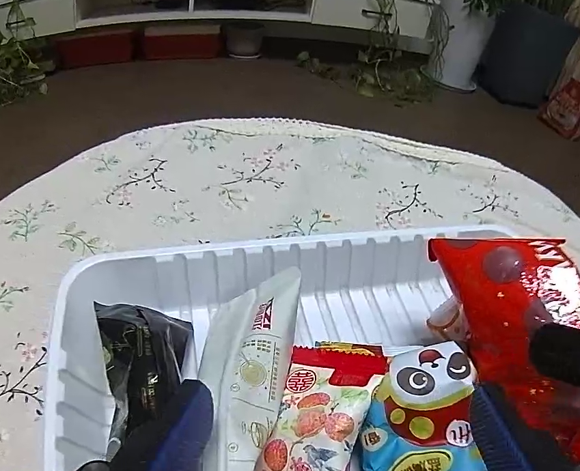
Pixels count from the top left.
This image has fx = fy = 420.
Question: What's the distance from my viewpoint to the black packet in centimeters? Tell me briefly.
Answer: Roughly 16.9 cm.

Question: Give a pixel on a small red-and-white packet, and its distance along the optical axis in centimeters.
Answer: (316, 434), 14.4 cm

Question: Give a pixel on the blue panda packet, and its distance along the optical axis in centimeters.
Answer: (429, 441), 14.3 cm

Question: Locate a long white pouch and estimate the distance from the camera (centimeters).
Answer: (244, 379), 15.1 cm

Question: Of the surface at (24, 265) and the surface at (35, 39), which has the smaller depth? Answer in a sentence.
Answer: The surface at (24, 265) is closest.

